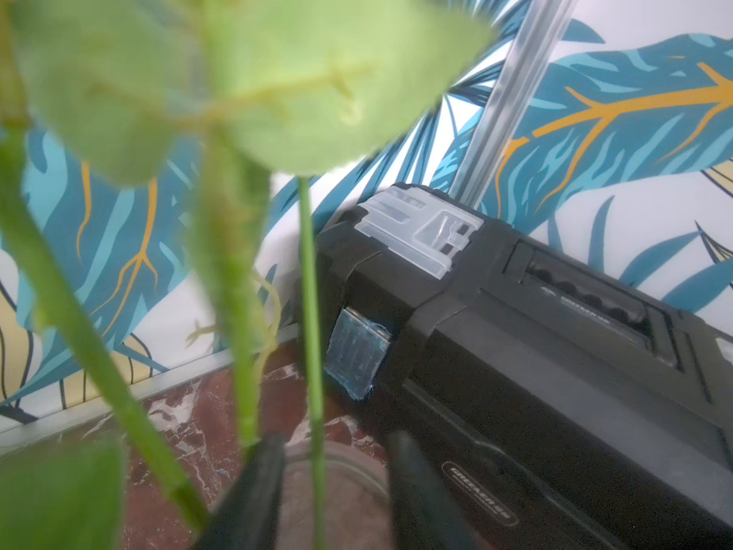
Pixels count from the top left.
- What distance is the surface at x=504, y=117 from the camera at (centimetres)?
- Around 41.4 centimetres.
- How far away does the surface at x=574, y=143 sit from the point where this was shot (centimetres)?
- Around 38.7 centimetres.
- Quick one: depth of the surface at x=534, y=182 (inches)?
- Around 16.8 inches.
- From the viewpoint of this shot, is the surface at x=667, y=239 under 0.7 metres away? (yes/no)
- Yes.
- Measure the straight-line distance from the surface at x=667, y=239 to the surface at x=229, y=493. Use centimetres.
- Around 44.5 centimetres.
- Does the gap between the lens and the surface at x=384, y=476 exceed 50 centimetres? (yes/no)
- No.
